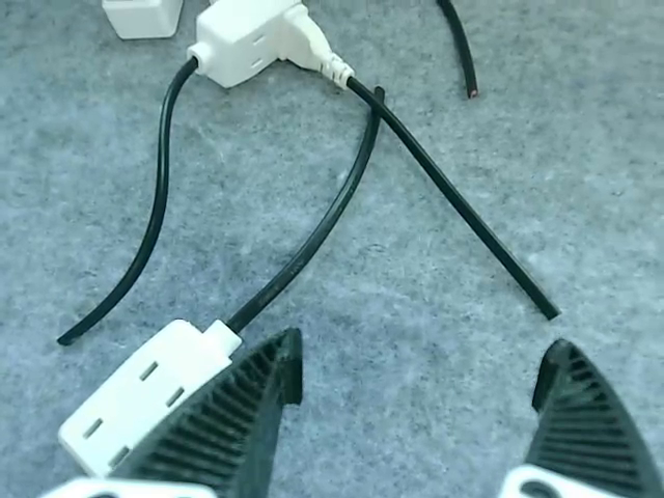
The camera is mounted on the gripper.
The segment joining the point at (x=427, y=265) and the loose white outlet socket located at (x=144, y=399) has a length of 106 mm.
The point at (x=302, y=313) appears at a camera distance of 172 mm.
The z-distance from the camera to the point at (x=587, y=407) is 100 mm.
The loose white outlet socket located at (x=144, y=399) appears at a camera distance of 143 mm.
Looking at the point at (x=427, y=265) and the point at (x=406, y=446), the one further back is the point at (x=427, y=265).
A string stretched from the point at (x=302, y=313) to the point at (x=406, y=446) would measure 57 mm.
